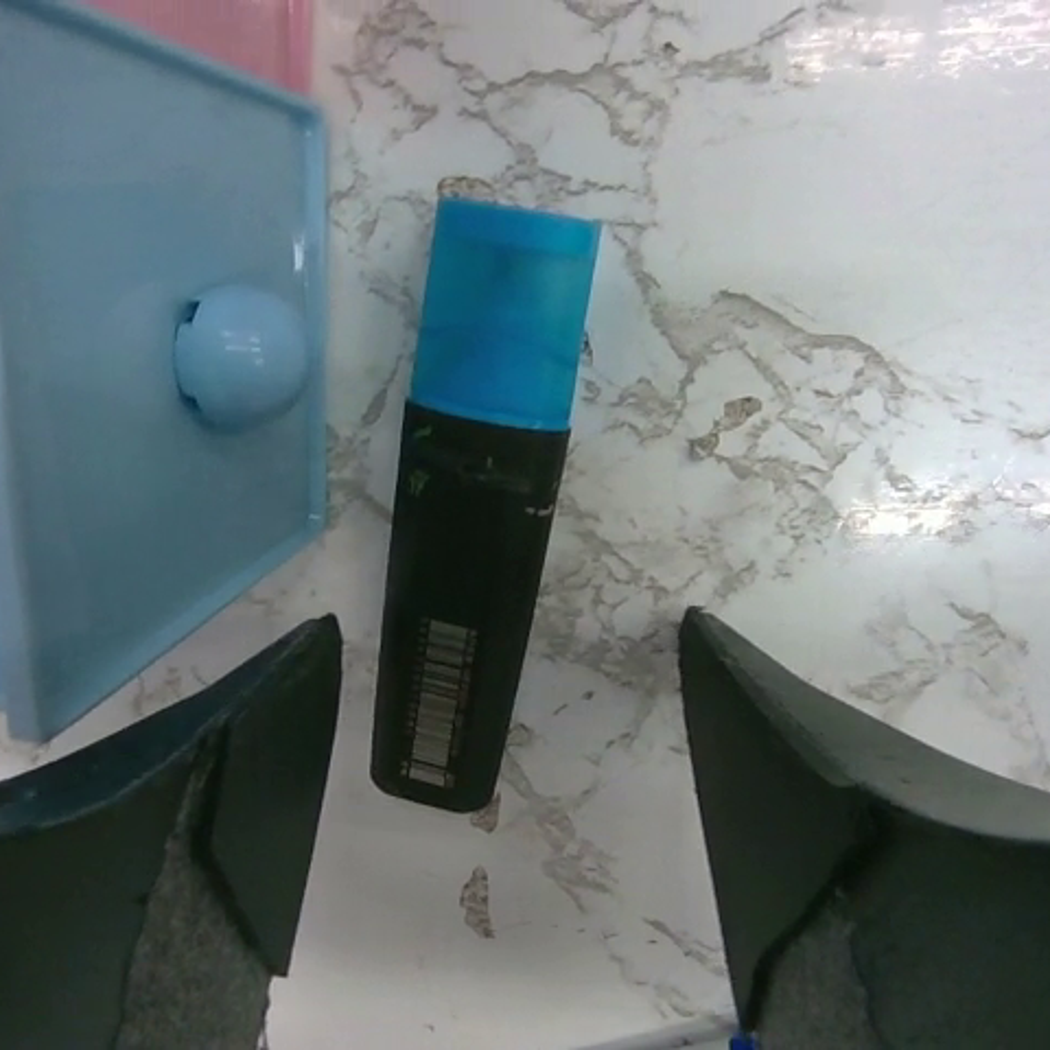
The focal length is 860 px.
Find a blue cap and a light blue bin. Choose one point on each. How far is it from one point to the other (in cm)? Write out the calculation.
Blue cap: pixel (506, 318), depth ≈ 13.1 cm
Light blue bin: pixel (92, 414), depth ≈ 9.4 cm
Gap across the image ≈ 4.9 cm
Depth gap = 13.1 - 9.4 = 3.7 cm
Straight-line distance = √(gap across the image² + depth gap²) = √(4.9² + 3.7²) = 6.1 cm
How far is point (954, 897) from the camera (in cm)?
5.7
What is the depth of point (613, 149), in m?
0.136
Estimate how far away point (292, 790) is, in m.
0.117
